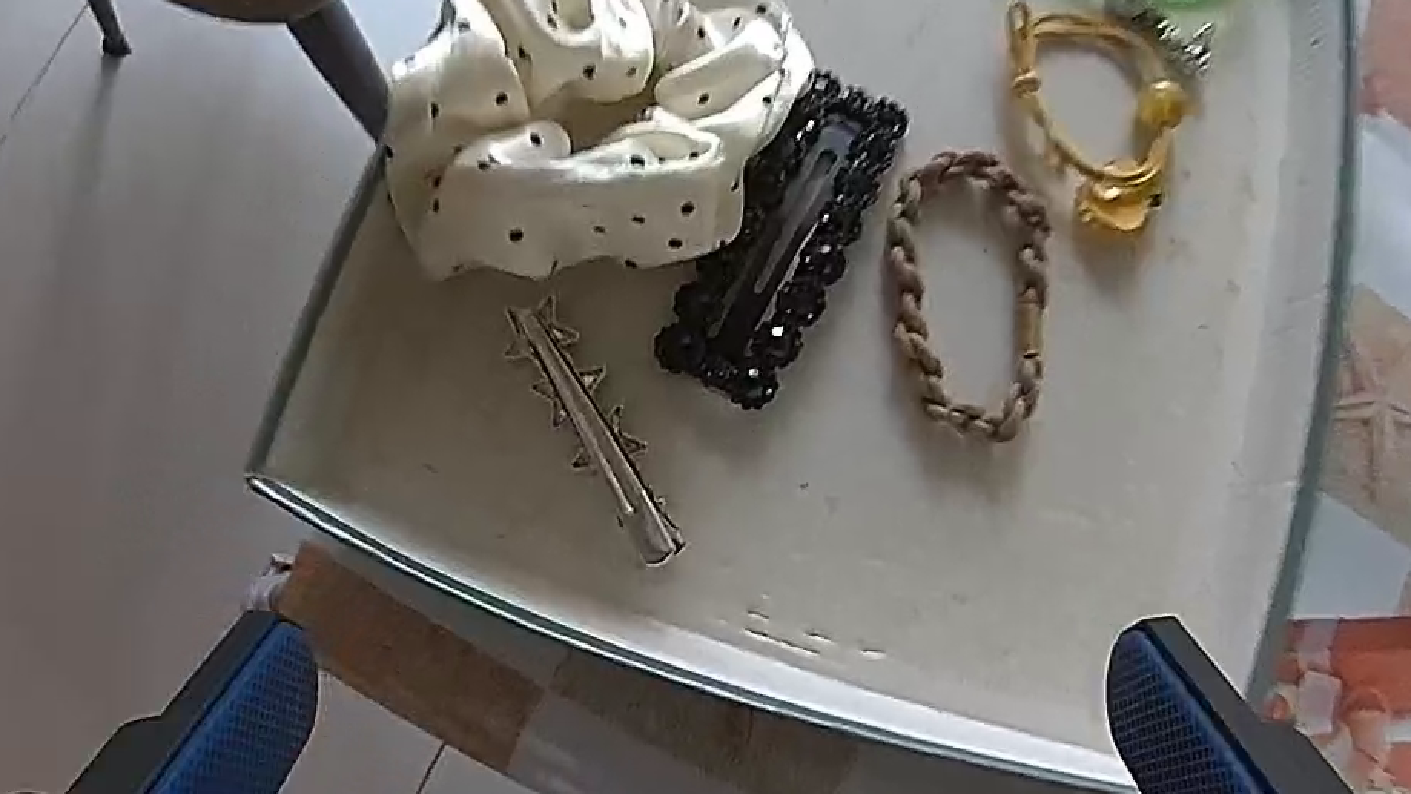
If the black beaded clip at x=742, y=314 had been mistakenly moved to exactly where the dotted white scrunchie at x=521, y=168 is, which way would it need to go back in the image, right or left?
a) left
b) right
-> b)
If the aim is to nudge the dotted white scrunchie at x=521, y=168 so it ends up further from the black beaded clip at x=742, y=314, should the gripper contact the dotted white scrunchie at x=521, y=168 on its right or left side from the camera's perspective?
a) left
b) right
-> b)
